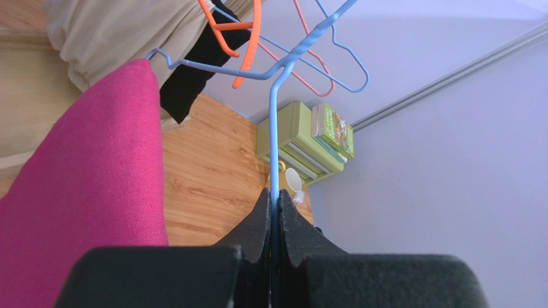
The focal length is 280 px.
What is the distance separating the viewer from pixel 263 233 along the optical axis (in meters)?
0.086

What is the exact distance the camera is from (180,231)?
0.621m

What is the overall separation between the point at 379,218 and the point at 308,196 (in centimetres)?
29.1

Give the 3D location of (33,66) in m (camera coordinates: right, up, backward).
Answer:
(-0.458, 0.168, -0.515)

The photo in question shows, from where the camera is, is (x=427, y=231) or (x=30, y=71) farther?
(x=427, y=231)

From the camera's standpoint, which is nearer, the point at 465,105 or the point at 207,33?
the point at 207,33

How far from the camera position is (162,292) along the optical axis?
3.1 centimetres

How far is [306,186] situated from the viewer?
1.157 meters

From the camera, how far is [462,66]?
906mm

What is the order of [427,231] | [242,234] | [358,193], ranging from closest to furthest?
[242,234]
[427,231]
[358,193]

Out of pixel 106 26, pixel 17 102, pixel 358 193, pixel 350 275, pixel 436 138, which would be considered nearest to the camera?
pixel 350 275

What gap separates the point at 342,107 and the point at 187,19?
0.743 meters

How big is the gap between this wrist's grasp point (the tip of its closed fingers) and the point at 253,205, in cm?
71.1

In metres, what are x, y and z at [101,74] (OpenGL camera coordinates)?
(-0.287, 0.134, -0.447)

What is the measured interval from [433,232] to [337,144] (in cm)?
39.8

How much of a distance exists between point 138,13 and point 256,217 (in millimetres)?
416

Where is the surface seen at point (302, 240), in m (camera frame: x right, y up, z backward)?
(0.007, -0.024, -0.081)

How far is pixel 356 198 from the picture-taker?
103.6 centimetres

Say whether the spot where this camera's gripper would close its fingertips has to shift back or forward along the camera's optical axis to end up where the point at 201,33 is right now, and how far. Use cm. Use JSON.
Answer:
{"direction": "forward", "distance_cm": 27.3}

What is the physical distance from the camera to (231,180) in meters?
0.815

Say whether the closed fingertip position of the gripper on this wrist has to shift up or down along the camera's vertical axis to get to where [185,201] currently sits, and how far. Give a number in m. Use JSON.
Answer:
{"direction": "down", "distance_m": 0.088}

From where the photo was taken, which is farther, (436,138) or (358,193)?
(358,193)

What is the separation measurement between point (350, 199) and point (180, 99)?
29.78 inches

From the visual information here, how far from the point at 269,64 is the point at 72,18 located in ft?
1.669

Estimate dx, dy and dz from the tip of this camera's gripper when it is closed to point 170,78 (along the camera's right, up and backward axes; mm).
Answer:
(-185, 153, -328)

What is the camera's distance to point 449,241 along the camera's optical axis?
800 mm

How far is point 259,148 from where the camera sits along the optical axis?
0.969 metres
